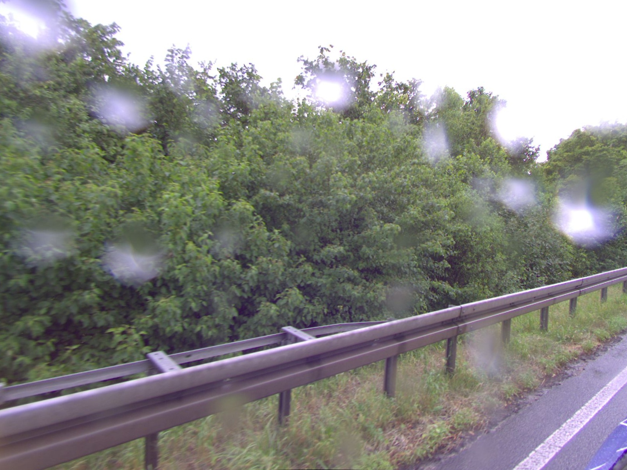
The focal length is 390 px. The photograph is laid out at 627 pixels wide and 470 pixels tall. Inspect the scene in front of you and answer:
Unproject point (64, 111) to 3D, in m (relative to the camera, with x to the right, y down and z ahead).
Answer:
(-3.23, -1.54, 5.09)

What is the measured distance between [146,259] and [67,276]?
756 mm

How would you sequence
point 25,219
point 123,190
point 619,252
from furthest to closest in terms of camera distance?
point 619,252, point 123,190, point 25,219

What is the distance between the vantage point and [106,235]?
405cm

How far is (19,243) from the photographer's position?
3154mm

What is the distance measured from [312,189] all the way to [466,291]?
12.1 ft

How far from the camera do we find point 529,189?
13.7m

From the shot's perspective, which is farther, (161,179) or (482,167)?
(482,167)

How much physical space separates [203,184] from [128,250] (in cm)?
116

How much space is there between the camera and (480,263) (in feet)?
25.0

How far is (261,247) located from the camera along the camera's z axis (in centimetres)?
424

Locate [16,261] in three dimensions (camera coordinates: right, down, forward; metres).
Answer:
(-2.29, 0.19, 3.04)

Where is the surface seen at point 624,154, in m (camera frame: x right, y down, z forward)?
(19.56, -4.86, 24.05)

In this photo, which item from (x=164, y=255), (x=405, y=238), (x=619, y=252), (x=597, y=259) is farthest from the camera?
(x=619, y=252)

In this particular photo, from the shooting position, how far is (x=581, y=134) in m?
26.3

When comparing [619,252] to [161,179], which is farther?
[619,252]

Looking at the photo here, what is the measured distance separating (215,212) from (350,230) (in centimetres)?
183

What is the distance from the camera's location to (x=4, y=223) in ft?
9.55

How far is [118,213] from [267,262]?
1476mm

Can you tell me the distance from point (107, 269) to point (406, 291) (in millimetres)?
5340

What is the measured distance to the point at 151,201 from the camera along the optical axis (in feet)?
13.8

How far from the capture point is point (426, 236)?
228 inches

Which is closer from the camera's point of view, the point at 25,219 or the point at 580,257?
the point at 25,219
